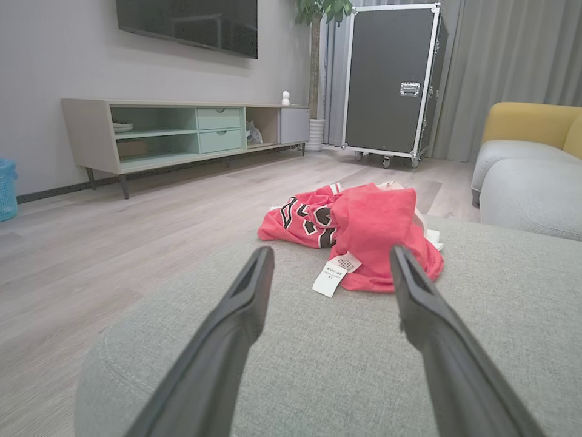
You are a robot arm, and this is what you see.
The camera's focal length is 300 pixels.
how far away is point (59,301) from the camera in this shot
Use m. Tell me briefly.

Along the camera's viewing axis, point (59,301) is 0.929 m out.

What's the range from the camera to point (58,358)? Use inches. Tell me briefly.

From the lens, point (58,358) is about 28.8 in away.

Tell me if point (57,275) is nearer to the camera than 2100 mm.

Yes.

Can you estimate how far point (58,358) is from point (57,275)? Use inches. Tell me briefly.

Straight-line distance, point (57,275) to point (58,358): 16.3 in.

